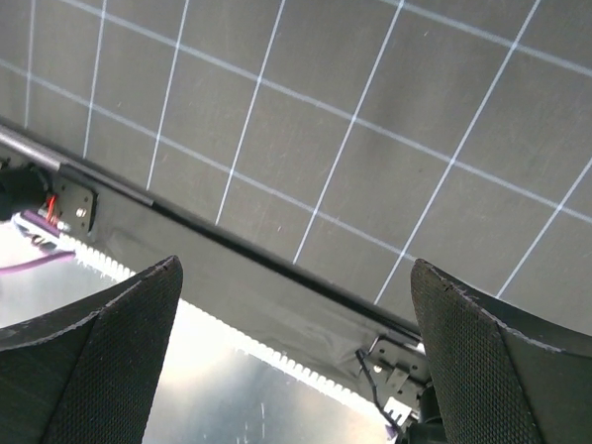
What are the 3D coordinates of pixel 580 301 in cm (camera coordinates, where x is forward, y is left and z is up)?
(36.8, -27.6, -7.7)

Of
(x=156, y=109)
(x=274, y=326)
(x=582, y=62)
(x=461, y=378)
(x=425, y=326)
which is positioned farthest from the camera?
(x=274, y=326)

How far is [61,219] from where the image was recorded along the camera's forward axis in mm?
551

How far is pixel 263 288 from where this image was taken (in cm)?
48.2

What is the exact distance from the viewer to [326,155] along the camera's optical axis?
40.8 cm

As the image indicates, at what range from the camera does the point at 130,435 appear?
10.5 centimetres

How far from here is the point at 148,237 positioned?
20.45 inches

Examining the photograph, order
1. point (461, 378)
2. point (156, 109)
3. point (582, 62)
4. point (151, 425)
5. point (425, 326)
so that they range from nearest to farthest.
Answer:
1. point (461, 378)
2. point (425, 326)
3. point (582, 62)
4. point (156, 109)
5. point (151, 425)

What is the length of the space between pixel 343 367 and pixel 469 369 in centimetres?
40.9

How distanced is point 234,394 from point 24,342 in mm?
537

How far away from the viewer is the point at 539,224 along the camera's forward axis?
360mm

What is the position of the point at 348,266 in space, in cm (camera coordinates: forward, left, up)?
(43.9, -6.0, -5.0)

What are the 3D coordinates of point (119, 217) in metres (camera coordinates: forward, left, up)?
(0.526, 0.239, 0.006)

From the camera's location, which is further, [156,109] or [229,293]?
[229,293]

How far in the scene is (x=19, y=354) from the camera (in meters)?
0.064

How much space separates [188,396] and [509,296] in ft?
1.531

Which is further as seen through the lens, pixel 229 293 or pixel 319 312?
pixel 229 293

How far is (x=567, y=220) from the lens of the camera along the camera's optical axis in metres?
0.351

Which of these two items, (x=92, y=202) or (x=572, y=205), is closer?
(x=572, y=205)

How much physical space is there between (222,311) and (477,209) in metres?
0.335

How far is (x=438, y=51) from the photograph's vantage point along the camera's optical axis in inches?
13.55

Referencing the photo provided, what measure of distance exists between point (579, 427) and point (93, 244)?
0.599m

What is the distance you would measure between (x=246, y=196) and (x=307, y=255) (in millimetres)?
98
